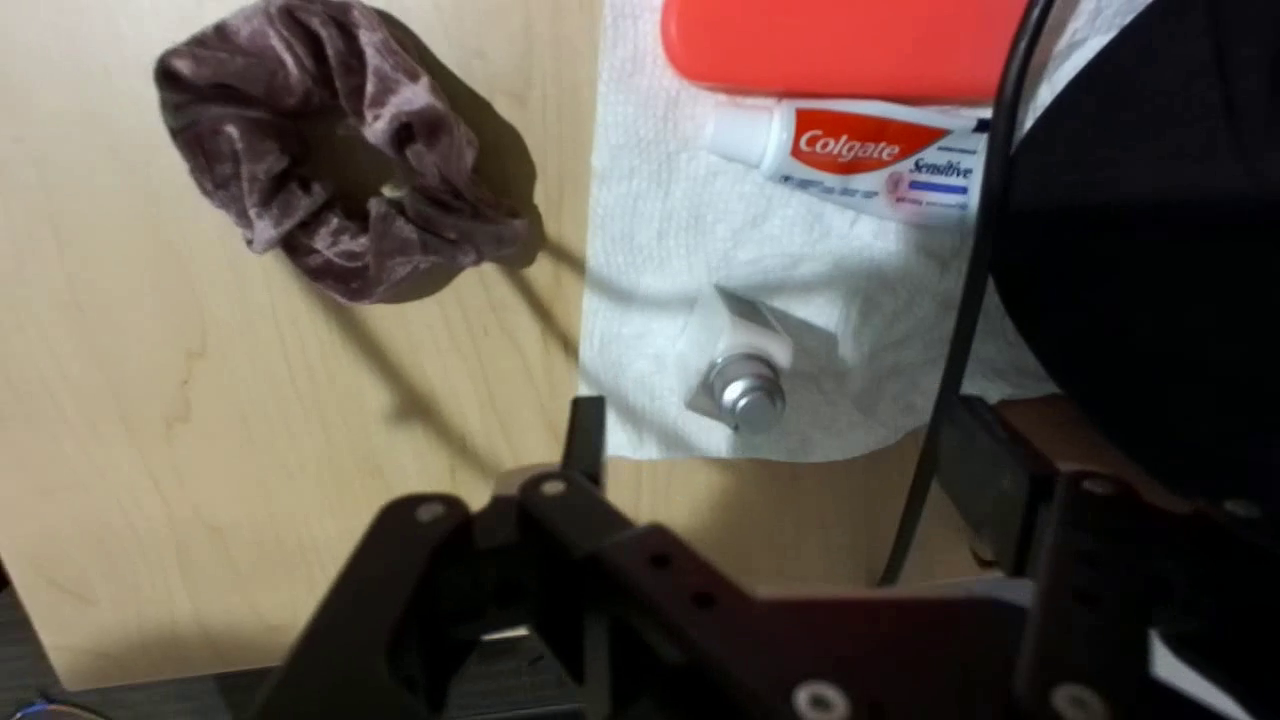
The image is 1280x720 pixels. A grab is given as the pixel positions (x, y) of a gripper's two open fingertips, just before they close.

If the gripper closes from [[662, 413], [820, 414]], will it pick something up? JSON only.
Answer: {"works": true}

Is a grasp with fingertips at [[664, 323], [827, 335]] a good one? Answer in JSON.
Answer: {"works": false, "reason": "slips"}

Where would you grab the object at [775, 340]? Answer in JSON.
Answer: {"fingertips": [[688, 353], [804, 400]]}

